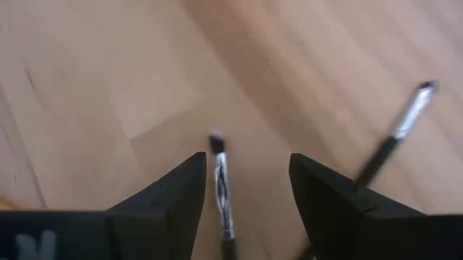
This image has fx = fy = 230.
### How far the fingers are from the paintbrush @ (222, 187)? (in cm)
~1.9 centimeters

